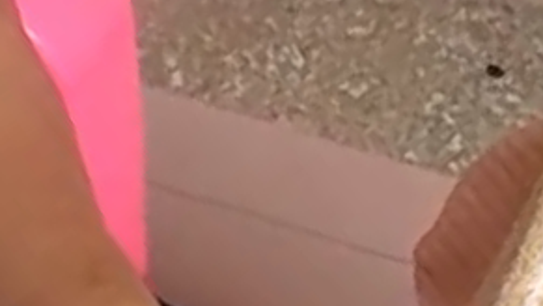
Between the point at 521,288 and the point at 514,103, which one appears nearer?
the point at 521,288

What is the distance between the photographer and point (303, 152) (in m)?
0.98

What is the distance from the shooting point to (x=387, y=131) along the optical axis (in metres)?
1.00

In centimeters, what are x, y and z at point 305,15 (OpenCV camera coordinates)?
(3.4, -13.6, 108.9)

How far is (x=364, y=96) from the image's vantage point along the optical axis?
103.1 cm

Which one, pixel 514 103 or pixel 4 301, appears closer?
pixel 4 301

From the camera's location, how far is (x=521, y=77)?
107.4 cm

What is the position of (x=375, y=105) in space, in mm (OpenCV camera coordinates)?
(98, -45, 1027)

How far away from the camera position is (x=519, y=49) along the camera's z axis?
1.10 meters

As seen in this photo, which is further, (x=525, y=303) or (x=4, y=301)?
(x=525, y=303)

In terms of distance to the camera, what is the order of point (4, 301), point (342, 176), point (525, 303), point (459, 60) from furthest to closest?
point (459, 60), point (342, 176), point (525, 303), point (4, 301)

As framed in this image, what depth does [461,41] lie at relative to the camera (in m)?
1.09

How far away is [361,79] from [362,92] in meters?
0.02

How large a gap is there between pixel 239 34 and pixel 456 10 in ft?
0.74

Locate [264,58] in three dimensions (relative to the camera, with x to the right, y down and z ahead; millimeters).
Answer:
(-7, -90, 1048)

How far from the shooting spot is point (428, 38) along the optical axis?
3.589 feet

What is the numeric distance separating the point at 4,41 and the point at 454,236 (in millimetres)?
201

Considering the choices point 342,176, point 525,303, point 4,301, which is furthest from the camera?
point 342,176

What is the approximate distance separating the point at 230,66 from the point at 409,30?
0.19 metres

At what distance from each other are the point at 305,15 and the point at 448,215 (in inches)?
26.15

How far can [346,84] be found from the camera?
3.403ft

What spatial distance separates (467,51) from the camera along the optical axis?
1.08 metres

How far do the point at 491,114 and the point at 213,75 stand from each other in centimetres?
26.8
